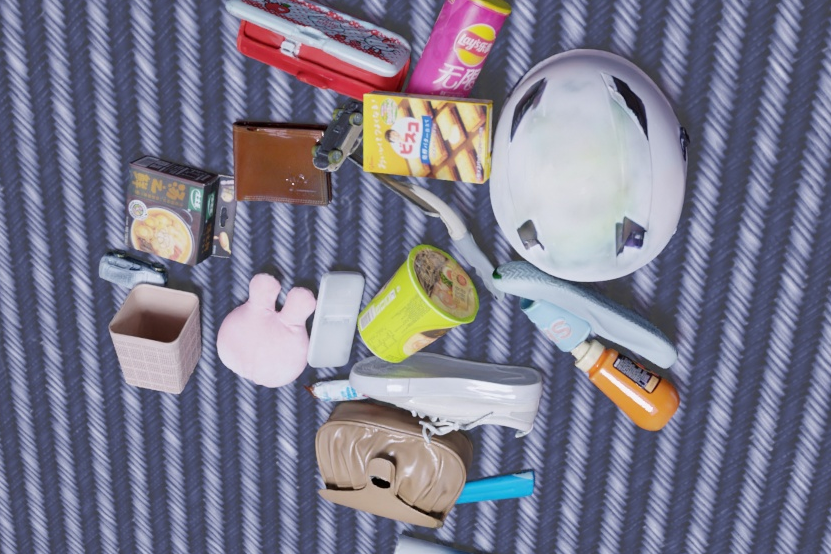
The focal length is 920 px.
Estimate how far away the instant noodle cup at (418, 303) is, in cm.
111.7
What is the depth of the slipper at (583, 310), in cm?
108.1
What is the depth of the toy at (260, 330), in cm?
118.1
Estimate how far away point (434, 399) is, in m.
1.113
